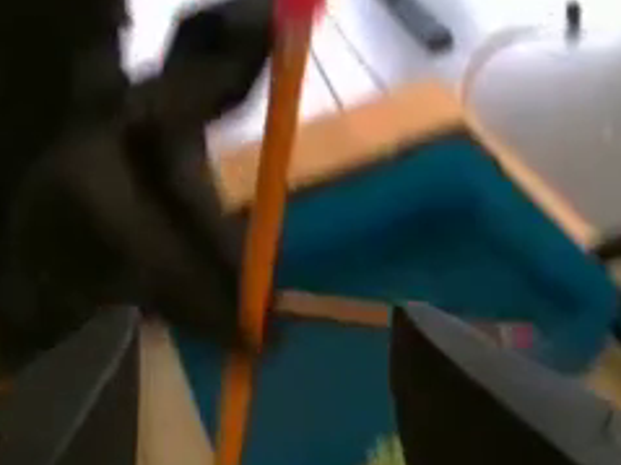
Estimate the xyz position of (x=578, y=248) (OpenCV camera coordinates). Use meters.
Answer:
(0.169, 0.009, 0.574)

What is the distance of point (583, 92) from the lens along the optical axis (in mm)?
2325

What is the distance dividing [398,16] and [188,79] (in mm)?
2564

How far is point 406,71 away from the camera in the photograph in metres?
2.46

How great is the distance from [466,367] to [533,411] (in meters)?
0.01

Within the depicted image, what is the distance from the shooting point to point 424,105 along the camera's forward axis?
80.0 centimetres

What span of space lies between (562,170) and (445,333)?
6.861 feet

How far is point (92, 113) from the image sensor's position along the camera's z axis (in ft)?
0.73

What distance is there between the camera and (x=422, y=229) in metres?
0.68

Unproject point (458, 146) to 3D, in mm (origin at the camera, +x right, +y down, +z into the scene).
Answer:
(111, -67, 671)

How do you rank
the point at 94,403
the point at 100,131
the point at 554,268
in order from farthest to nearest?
the point at 554,268
the point at 100,131
the point at 94,403

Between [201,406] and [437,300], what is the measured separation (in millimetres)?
185

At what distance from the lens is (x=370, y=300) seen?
24.87 inches

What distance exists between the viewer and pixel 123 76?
235 millimetres

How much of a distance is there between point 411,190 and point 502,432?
0.62m

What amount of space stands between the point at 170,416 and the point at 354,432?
0.13m

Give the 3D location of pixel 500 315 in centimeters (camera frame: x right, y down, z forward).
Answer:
(12.7, 5.6, 60.4)

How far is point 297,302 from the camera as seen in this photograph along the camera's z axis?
0.63 meters

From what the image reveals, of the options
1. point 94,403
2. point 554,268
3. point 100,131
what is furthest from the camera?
point 554,268

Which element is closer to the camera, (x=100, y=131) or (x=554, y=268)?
(x=100, y=131)

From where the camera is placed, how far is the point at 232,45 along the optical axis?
27.0 cm

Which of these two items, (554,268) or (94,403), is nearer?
(94,403)
